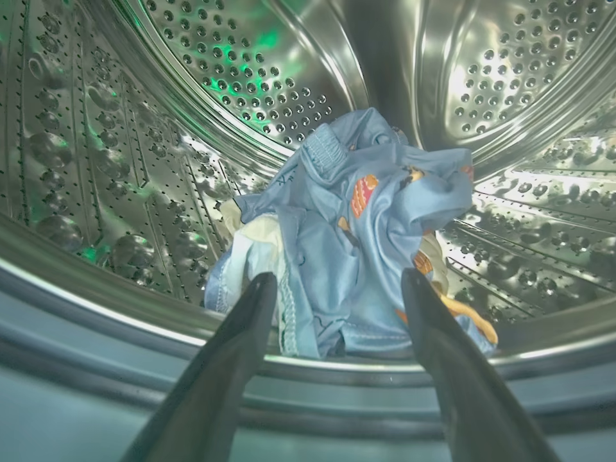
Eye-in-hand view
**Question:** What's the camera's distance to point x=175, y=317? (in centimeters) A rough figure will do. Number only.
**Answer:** 16

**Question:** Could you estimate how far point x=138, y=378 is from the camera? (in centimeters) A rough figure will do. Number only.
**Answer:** 15

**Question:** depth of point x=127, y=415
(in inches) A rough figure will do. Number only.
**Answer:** 5

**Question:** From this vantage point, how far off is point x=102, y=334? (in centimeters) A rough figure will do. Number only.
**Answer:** 15

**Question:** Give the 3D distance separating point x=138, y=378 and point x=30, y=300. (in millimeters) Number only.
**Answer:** 55

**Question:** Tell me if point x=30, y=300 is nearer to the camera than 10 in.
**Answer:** Yes

